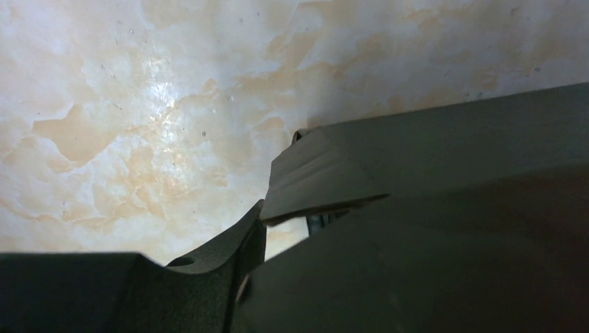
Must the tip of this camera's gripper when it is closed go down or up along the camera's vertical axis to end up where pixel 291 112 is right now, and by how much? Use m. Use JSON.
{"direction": "up", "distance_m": 0.047}

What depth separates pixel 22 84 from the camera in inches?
5.81

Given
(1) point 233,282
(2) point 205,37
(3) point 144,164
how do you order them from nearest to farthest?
1. (1) point 233,282
2. (2) point 205,37
3. (3) point 144,164

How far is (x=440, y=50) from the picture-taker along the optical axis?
142mm

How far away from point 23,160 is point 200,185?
0.320ft

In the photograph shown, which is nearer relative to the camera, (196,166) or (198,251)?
(198,251)

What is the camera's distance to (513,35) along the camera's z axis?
13.9 cm

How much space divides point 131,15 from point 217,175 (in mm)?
87

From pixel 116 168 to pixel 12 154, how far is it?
2.18 inches

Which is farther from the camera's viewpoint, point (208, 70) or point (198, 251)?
point (208, 70)

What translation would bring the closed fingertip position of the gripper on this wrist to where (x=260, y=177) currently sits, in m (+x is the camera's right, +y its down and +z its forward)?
(-0.022, -0.013, 0.019)

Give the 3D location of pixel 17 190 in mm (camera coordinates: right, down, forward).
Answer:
(-163, 14, 171)

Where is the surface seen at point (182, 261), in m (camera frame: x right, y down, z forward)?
(-0.029, 0.024, 0.074)

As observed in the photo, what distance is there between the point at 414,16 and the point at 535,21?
0.185ft

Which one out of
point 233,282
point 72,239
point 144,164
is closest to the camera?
point 233,282

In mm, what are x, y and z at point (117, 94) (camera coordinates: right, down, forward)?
(-91, -37, 150)

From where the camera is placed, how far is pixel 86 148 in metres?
0.161

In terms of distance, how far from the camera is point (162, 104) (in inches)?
5.98

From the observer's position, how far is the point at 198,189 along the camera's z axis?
17.1 centimetres

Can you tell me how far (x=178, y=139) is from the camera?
15.9 cm

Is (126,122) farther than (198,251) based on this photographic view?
Yes

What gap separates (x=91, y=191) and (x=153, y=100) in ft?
0.230

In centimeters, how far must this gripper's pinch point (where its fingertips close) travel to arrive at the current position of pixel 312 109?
4.9

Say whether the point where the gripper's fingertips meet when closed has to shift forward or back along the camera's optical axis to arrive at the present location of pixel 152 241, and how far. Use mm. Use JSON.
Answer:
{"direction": "forward", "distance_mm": 37}

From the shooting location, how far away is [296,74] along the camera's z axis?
0.146 meters

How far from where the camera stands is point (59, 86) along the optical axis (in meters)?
0.148
